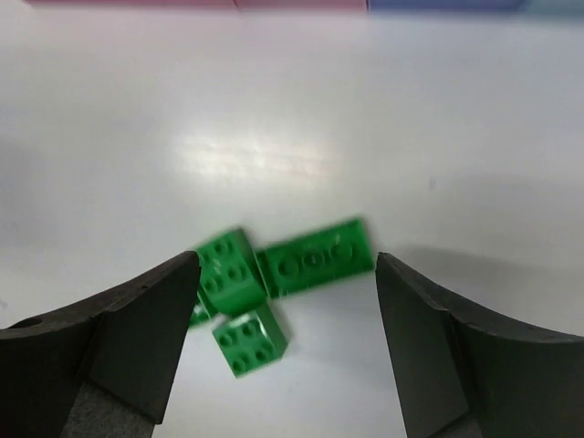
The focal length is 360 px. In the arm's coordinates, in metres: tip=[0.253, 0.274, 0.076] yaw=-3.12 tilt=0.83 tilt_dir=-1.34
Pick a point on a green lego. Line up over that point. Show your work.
Green lego: at (252, 341)
Where the gripper would land: (310, 245)
Error right in the picture ≈ -0.032 m
Error up in the picture ≈ -0.054 m
Picture right, in the arm's axes = (cos(yaw), sin(yaw)) = (cos(-3.12), sin(-3.12)) = (-1.000, -0.022)
Picture up, in the arm's axes = (-sin(yaw), cos(yaw)) = (0.022, -1.000)
Move = error right · picture right + error up · picture up = -0.032 · (-1.000, -0.022) + (-0.054) · (0.022, -1.000) = (0.031, 0.055) m
Target = tip + move = (0.253, 0.274) + (0.031, 0.055) = (0.284, 0.329) m
Length of the move = √(0.031² + 0.055²) = 0.063 m
Lined up to begin with (within 0.02 m)? 0.063 ≥ 0.02, so no
